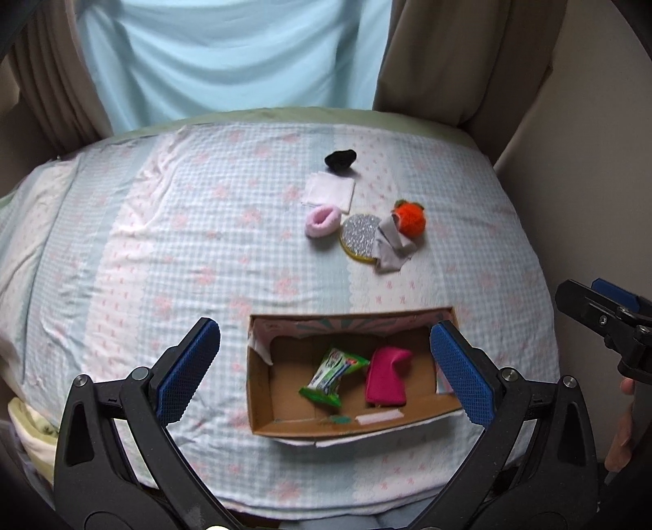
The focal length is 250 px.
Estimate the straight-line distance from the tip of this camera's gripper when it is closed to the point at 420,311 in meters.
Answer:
0.272

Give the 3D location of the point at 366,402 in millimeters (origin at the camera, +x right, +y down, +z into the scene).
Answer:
(67, 257, 364)

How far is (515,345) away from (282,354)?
50.1 centimetres

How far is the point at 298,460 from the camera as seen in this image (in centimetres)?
30.7

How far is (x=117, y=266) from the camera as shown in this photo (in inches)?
17.31

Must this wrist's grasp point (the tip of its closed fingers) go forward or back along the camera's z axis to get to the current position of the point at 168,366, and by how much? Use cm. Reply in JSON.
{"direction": "back", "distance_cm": 6.0}

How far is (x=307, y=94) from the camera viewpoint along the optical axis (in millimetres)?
900

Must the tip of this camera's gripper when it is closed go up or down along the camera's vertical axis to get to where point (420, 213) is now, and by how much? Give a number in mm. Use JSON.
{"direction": "up", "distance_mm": 110}

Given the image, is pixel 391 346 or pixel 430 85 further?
pixel 430 85

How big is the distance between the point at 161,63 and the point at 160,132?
0.366 metres

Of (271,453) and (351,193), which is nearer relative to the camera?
(271,453)

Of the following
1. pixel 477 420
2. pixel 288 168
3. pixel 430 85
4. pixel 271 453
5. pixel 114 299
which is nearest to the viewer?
pixel 477 420

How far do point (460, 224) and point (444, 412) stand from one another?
439 mm

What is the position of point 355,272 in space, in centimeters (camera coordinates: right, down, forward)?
(5.6, 4.3, 48.9)

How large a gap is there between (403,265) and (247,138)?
53.3 centimetres

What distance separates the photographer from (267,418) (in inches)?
12.17

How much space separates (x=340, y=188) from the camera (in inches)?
22.60

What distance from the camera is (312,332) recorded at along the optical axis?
0.395 meters

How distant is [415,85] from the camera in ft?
2.203

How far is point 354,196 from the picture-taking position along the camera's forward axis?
0.571 m

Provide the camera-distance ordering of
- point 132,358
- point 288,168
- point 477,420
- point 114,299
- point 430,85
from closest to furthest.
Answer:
point 477,420
point 132,358
point 114,299
point 288,168
point 430,85

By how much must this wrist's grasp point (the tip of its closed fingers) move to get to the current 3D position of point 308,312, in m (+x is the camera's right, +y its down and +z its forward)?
(-0.032, 0.078, 0.315)

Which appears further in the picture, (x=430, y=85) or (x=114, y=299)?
(x=430, y=85)

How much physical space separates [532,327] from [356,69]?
1.041 m

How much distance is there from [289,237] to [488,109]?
2.783 feet

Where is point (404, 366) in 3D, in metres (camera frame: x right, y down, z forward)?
(0.139, 0.206, 0.397)

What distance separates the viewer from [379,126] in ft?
2.314
